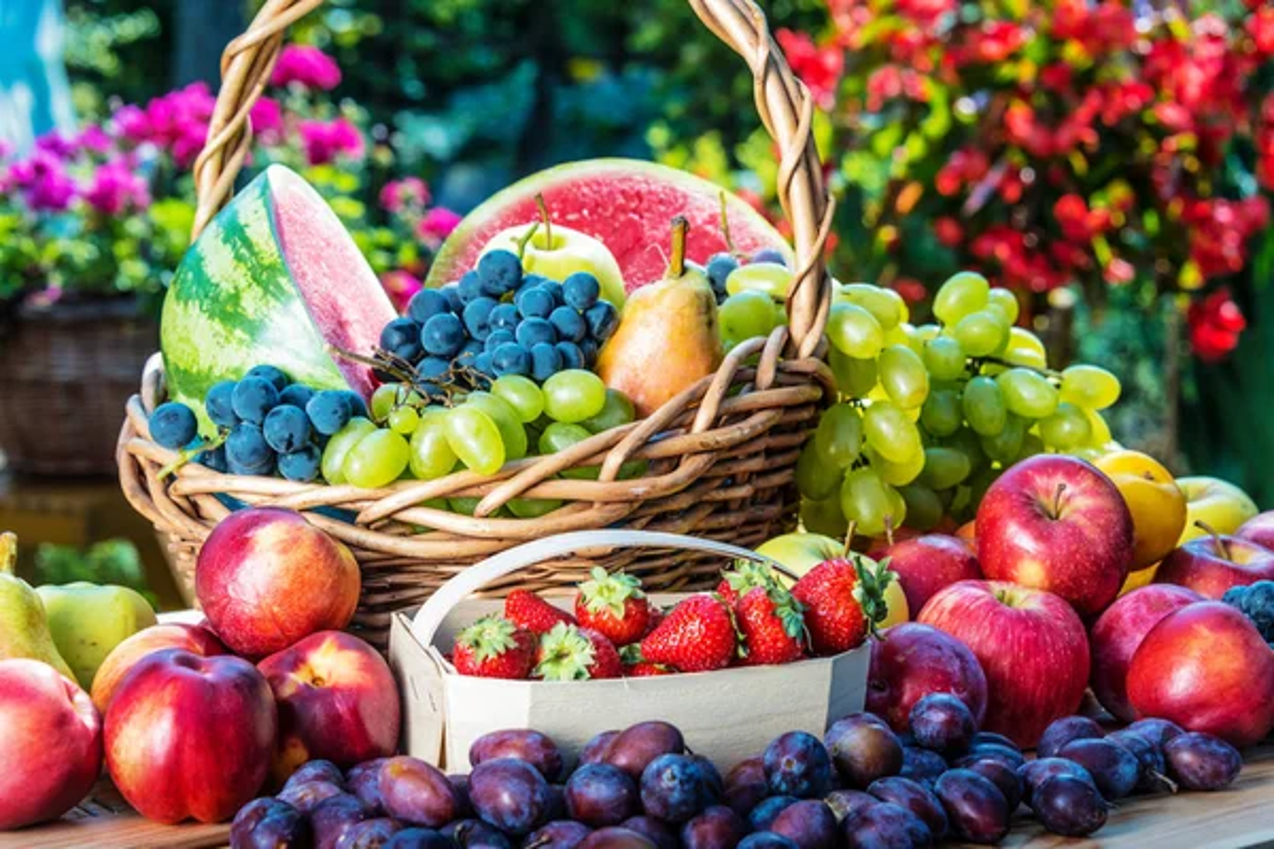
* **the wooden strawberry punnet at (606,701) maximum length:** 18.5 cm
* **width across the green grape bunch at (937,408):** 16.7 cm
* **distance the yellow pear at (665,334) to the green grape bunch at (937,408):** 20.7 cm
